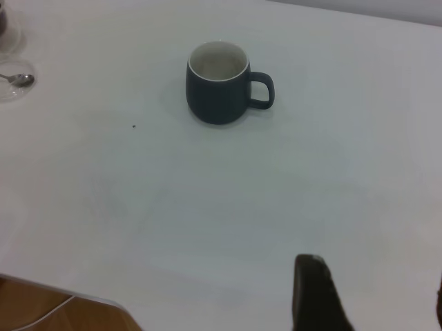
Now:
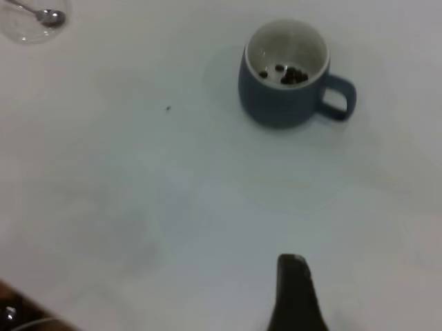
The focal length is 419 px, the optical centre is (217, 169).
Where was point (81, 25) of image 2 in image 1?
[49, 82]
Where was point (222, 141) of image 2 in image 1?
[181, 141]
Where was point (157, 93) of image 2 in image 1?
[122, 117]
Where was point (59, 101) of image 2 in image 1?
[41, 137]
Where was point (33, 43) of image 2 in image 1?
[9, 100]
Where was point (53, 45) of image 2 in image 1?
[27, 99]
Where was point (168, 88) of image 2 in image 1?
[130, 113]
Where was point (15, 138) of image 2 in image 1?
[7, 171]
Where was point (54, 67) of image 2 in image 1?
[31, 114]
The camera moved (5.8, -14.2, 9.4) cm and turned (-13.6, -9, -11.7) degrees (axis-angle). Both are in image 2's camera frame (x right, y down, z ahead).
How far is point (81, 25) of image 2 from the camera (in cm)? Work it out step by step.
Match in image 1: (49, 82)
Lens distortion: small
Without the rotation = (49, 82) rotated by (13.6, 9, 11.7) degrees = (142, -50)
Disparity in y = -50 - 25 = -75 px
Pixels from centre = -50 - 169 = -219 px
Depth = (focal length × move down - pixels from centre × move ahead) / disparity = (419 × (-14.2) - (-219) × 9.4) / (-75) = (-5949.8 - (-2058.6)) / (-75) = -3891.2 / (-75) = 51.9 cm
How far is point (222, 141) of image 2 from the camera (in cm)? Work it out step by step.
Match in image 1: (181, 141)
Lens distortion: small
Without the rotation = (181, 141) rotated by (13.6, 9, 11.7) degrees = (264, 38)
Disparity in y = 38 - 141 = -103 px
Pixels from centre = 38 - 169 = -131 px
Depth = (focal length × move down - pixels from centre × move ahead) / disparity = (419 × (-14.2) - (-131) × 9.4) / (-103) = (-5949.8 - (-1231.4)) / (-103) = -4718.4 / (-103) = 45.8 cm
